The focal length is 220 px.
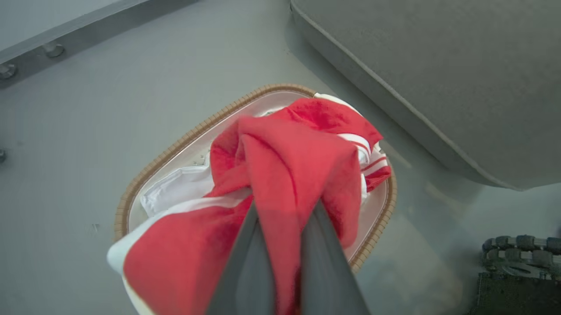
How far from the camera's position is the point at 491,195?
0.44m

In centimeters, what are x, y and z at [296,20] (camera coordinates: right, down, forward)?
(3.4, -26.7, 43.6)

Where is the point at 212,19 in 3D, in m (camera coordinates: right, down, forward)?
(-0.173, -0.331, 0.534)

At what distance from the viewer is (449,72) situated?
0.903 ft

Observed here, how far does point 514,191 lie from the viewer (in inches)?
17.61

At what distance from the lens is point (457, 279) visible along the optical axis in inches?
14.52

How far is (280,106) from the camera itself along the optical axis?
317 mm

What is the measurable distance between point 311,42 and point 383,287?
0.49 metres

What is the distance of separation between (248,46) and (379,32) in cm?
31.0

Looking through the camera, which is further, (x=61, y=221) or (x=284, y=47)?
(x=284, y=47)

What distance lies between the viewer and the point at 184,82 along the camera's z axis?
45.5cm

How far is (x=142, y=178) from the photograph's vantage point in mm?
228

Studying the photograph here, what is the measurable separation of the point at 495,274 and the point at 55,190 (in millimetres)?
773

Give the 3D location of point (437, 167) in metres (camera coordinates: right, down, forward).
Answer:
(0.334, 0.039, 0.449)

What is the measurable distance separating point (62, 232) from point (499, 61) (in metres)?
0.66

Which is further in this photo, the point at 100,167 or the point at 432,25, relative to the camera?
the point at 100,167

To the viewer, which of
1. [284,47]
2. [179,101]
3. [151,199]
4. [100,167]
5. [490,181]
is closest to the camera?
[151,199]

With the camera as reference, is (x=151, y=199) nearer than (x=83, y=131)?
Yes

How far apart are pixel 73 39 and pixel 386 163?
69.9 centimetres

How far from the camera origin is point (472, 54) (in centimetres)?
24.6

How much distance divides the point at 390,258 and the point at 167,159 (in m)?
0.40

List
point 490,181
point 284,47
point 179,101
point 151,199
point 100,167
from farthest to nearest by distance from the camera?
point 284,47, point 179,101, point 100,167, point 490,181, point 151,199

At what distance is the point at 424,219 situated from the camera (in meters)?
0.41
